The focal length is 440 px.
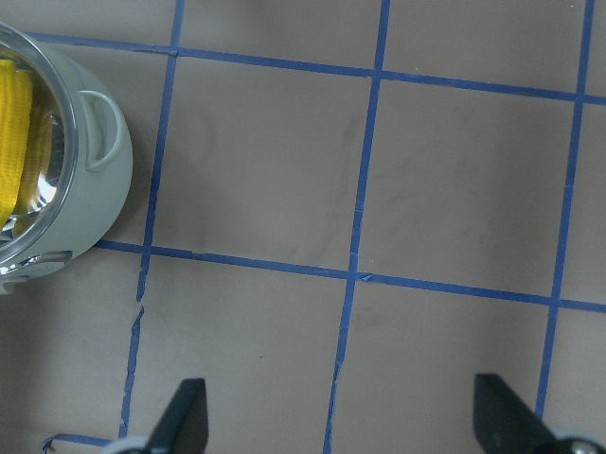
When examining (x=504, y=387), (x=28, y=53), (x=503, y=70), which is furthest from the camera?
(x=503, y=70)

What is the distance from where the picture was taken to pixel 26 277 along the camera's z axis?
1.484ft

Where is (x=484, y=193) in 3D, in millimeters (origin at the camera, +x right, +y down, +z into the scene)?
(207, -40, 505)

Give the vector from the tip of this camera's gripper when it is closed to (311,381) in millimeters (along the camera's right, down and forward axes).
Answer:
(-4, 122, 355)

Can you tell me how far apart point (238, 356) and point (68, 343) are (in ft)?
0.67

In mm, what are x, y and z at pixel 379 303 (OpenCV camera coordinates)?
(87, 87, 511)

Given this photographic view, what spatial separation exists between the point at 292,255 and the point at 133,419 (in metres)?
0.27

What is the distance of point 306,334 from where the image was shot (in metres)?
0.52

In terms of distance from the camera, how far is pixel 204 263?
518mm

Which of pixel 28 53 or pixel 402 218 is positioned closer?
pixel 28 53

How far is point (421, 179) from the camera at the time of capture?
507 millimetres

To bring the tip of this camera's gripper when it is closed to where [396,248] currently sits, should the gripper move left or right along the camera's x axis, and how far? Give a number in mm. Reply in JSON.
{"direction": "right", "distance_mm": 94}

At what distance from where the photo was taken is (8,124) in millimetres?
434

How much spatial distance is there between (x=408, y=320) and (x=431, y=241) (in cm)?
9.5

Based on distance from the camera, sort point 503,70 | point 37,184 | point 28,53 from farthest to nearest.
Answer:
point 503,70, point 37,184, point 28,53

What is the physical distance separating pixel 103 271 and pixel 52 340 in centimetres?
10.4

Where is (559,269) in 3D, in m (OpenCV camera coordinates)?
(0.293, 0.047, 0.503)

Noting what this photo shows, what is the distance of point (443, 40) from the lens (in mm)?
504

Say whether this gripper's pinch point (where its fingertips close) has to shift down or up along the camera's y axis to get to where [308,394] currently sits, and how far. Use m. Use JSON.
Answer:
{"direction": "down", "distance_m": 0.138}

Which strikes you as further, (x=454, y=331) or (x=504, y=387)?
(x=454, y=331)

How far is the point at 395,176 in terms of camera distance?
508 mm

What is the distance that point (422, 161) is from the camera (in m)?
0.51

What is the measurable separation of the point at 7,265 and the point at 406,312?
0.41m

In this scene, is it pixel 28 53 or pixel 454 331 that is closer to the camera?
pixel 28 53

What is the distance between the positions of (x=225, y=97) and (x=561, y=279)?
17.36 inches

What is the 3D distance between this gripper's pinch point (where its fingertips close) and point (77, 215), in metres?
0.34

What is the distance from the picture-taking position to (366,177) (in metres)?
0.51
